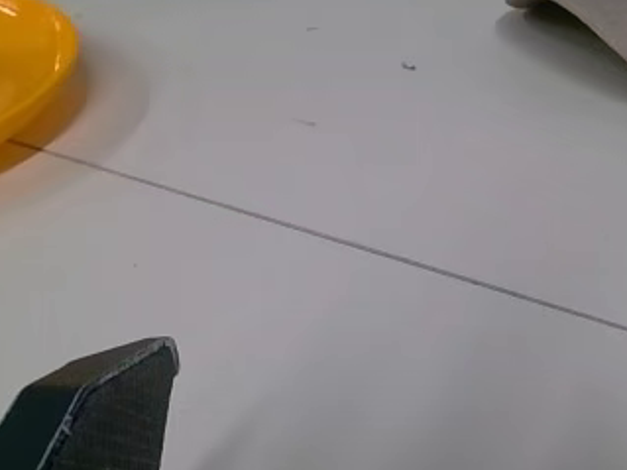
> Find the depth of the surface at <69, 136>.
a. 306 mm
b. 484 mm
a.
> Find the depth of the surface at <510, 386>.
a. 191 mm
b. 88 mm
a.
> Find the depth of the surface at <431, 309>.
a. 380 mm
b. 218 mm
b.
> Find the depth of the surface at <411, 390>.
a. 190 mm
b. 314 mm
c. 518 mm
a.
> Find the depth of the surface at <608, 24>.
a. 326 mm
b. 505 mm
a.
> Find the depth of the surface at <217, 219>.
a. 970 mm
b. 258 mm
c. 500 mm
b.
